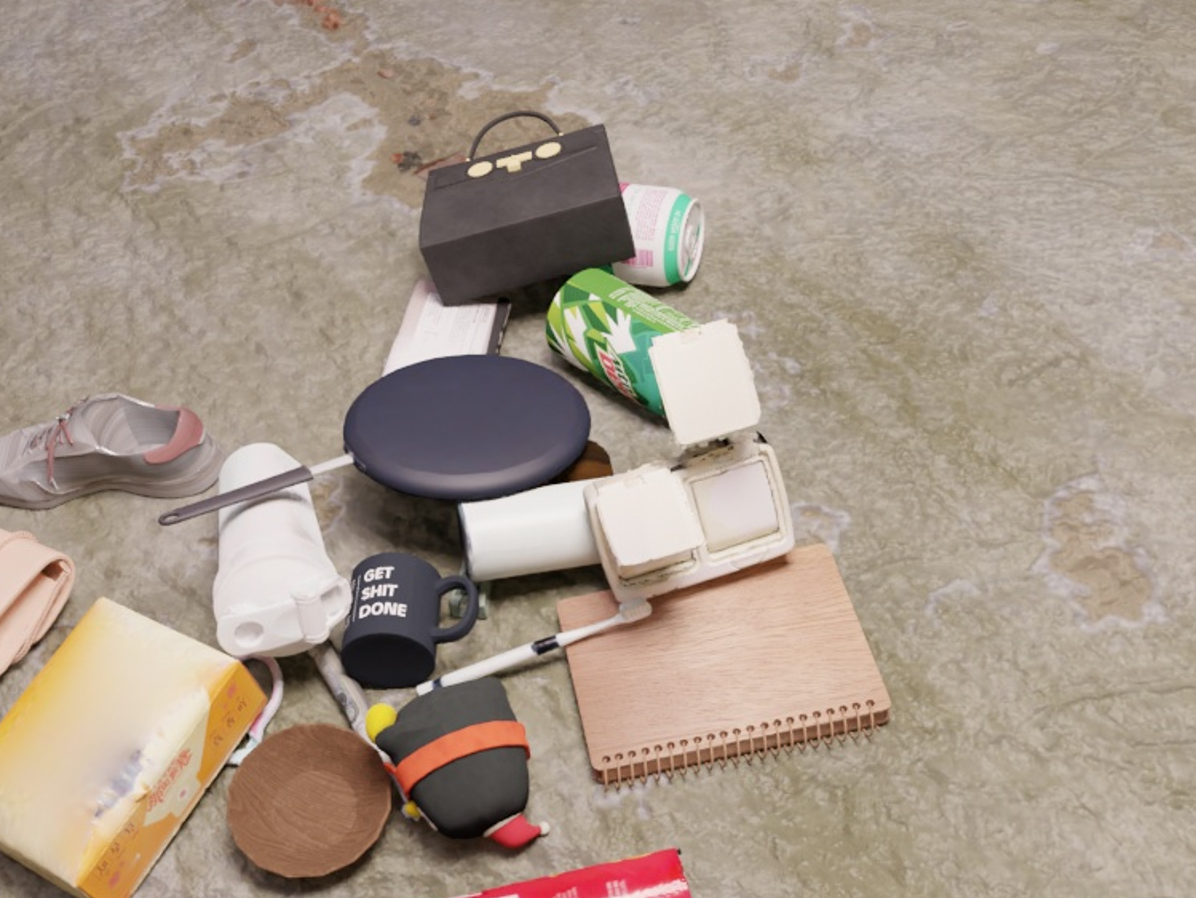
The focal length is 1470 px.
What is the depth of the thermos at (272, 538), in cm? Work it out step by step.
Opposite edges: (277, 445), (275, 657)
Physical size across the line of sight: about 16.6 cm
Size in the image = sqrt((277 - 275)^2 + (657 - 445)^2) = 212 px
Depth = focal length * physical size / size in the image = 1470 * 16.6 / 212 = 115.1 cm
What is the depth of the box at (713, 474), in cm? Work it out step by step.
Opposite edges: (657, 337), (727, 575)
Physical size across the line of sight: about 17.4 cm
Size in the image = sqrt((727 - 657)^2 + (575 - 337)^2) = 248 px
Depth = focal length * physical size / size in the image = 1470 * 17.4 / 248 = 103.1 cm
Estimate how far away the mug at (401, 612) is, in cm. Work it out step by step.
Opposite edges: (347, 618), (477, 618)
Physical size across the line of sight: about 9.8 cm
Size in the image = 477 - 347 = 130 px
Depth = focal length * physical size / size in the image = 1470 * 9.8 / 130 = 110.8 cm
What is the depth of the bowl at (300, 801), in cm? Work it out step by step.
Opposite edges: (227, 801), (393, 801)
Physical size across the line of sight: about 11.8 cm
Size in the image = 393 - 227 = 166 px
Depth = focal length * physical size / size in the image = 1470 * 11.8 / 166 = 104.5 cm
